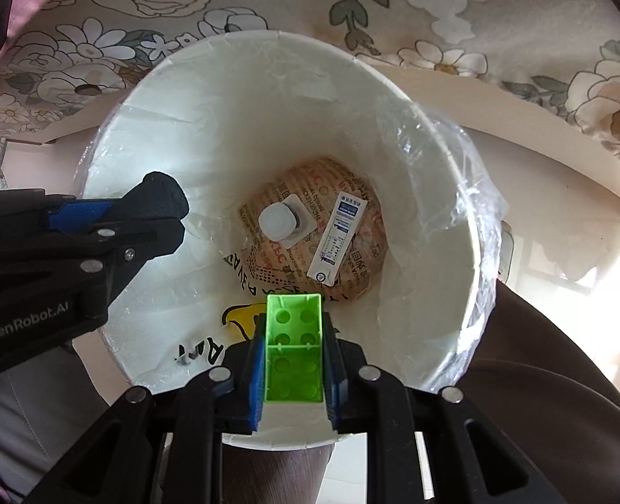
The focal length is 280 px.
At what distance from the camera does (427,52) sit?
9.1 centimetres

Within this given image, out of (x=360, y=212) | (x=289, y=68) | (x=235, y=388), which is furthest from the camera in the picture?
(x=360, y=212)

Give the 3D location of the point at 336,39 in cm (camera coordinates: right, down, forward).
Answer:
(1.5, -10.5, 10.6)

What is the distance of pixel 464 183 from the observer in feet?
0.297

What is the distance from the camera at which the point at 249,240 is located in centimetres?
37.2

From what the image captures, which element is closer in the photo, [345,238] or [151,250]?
[151,250]

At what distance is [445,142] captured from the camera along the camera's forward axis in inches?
3.59

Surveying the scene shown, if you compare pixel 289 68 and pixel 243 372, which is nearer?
pixel 243 372

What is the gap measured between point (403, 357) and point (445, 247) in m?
0.061

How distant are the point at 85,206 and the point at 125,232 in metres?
0.041

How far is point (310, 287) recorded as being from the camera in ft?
1.252

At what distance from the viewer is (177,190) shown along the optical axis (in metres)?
0.124

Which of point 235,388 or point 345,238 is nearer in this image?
point 235,388

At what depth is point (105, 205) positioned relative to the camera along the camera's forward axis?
0.359 feet

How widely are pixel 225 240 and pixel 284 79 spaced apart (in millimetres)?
213

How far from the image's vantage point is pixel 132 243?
0.093 m

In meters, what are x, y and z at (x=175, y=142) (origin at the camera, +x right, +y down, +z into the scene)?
(-0.110, -0.091, 0.195)

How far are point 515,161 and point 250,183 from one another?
409 mm

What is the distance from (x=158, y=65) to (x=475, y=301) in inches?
8.50

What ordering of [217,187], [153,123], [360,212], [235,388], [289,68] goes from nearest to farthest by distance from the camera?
1. [235,388]
2. [289,68]
3. [153,123]
4. [217,187]
5. [360,212]

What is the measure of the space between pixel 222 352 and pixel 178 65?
228 millimetres

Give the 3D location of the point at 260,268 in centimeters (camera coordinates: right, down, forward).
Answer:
(-7.0, 2.4, 38.6)

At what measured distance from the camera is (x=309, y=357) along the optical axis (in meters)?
0.096
